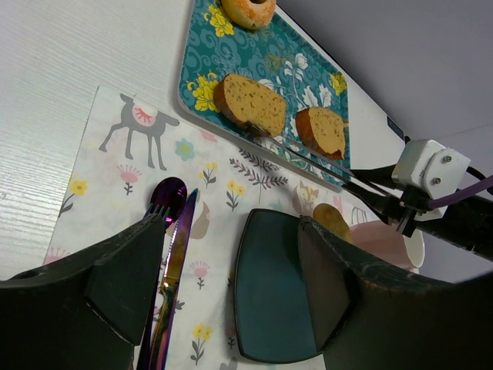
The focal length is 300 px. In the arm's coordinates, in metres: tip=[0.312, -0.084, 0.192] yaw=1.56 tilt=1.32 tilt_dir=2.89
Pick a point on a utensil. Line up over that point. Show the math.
Utensil: pixel (175, 258)
Where the gripper would land: (101, 253)
Offset right in the image ~ 0.074 m
Offset up in the image ~ 0.002 m
Image right, in the arm's axes = (cos(yaw), sin(yaw)) = (cos(1.56), sin(1.56)) = (0.011, 1.000)
Image up, in the arm's axes = (-sin(yaw), cos(yaw)) = (-1.000, 0.011)
Move = offset right * image right + offset up * image up = 0.074 * (0.011, 1.000) + 0.002 * (-1.000, 0.011) = (-0.001, 0.074) m
New position = tip + move = (0.312, -0.084) + (-0.001, 0.074) = (0.311, -0.010) m
Length of the move = sqrt((-0.001)**2 + 0.074**2) = 0.074 m
Already lined up (within 0.02 m)? 0.074 >= 0.02, so no
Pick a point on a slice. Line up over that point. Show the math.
Slice: pixel (249, 103)
Where the gripper would land: (101, 253)
Offset right in the image ~ 0.145 m
Offset up in the image ~ 0.207 m
Image right, in the arm's axes = (cos(yaw), sin(yaw)) = (cos(1.56), sin(1.56)) = (0.011, 1.000)
Image up, in the arm's axes = (-sin(yaw), cos(yaw)) = (-1.000, 0.011)
Move = offset right * image right + offset up * image up = 0.145 * (0.011, 1.000) + 0.207 * (-1.000, 0.011) = (-0.205, 0.147) m
New position = tip + move = (0.312, -0.084) + (-0.205, 0.147) = (0.107, 0.063) m
Length of the move = sqrt((-0.205)**2 + 0.147**2) = 0.252 m
Already lined up (within 0.02 m)? 0.252 >= 0.02, so no
